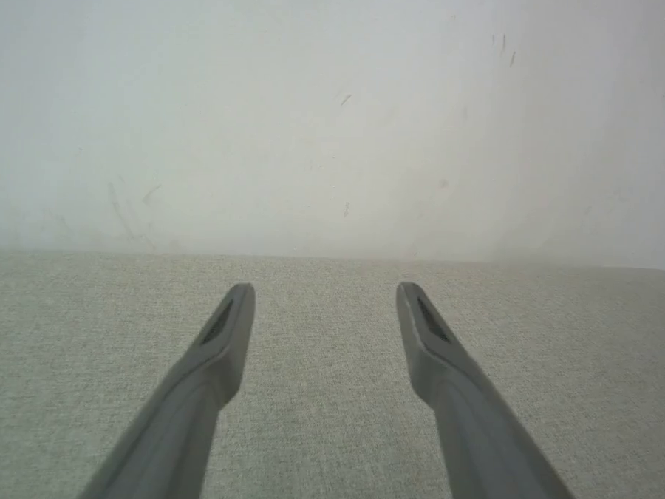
### which of the white wall near (311,111) and pixel (655,207) does the camera see from farther away
(Use "absent" if it's out of view.)
pixel (655,207)

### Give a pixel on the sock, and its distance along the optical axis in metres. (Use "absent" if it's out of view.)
absent

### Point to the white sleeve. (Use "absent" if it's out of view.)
absent

